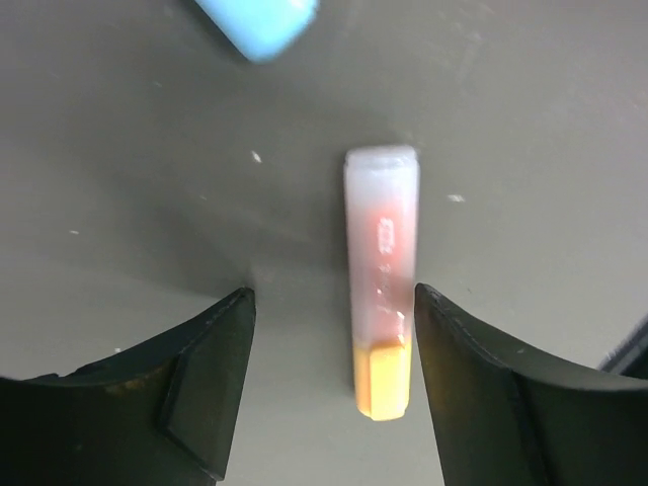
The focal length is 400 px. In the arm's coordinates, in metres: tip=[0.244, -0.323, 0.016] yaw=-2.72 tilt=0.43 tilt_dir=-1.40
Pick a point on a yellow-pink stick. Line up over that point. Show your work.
Yellow-pink stick: pixel (382, 278)
Spot straight below the gripper: (330, 290)
Error right in the image ~ 0.017 m
Error up in the image ~ 0.010 m
Image right, in the arm's axes = (cos(yaw), sin(yaw)) = (cos(-2.72), sin(-2.72)) = (-0.912, -0.409)
Image up, in the arm's axes = (-sin(yaw), cos(yaw)) = (0.409, -0.912)
Move = error right * image right + error up * image up = 0.017 * (-0.912, -0.409) + 0.010 * (0.409, -0.912) = (-0.011, -0.016) m
Target = tip + move = (0.244, -0.323) + (-0.011, -0.016) = (0.233, -0.339) m
Distance to move = sqrt((-0.011)**2 + (-0.016)**2) = 0.019 m
Lined up before moving (within 0.02 m)? 0.019 < 0.02, so yes
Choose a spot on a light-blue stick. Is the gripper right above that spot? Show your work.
Light-blue stick: pixel (259, 20)
Spot straight below the gripper: (330, 290)
Error right in the image ~ -0.018 m
Error up in the image ~ 0.089 m
Image right, in the arm's axes = (cos(yaw), sin(yaw)) = (cos(-2.72), sin(-2.72)) = (-0.912, -0.409)
Image up, in the arm's axes = (-sin(yaw), cos(yaw)) = (0.409, -0.912)
Move = error right * image right + error up * image up = -0.018 * (-0.912, -0.409) + 0.089 * (0.409, -0.912) = (0.053, -0.074) m
Target = tip + move = (0.244, -0.323) + (0.053, -0.074) = (0.297, -0.397) m
Distance to move = sqrt(0.053**2 + (-0.074)**2) = 0.091 m
Lined up (within 0.02 m)? 0.091 >= 0.02, so no
